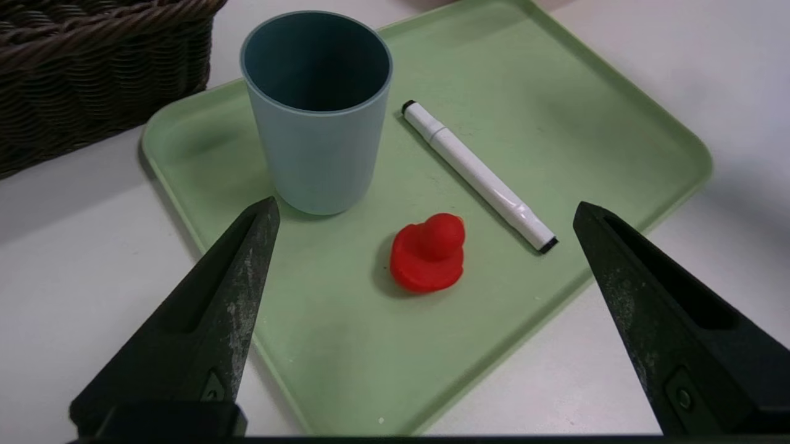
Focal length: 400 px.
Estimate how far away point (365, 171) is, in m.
0.235
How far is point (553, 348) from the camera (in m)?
0.245
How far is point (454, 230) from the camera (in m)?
0.227
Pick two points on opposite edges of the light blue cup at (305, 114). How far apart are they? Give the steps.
Actual size ≈ 6.6 cm
Edges: (257, 128), (387, 93)
Apparent size = √((387 - 257)² + (128 - 93)²) = 135 px
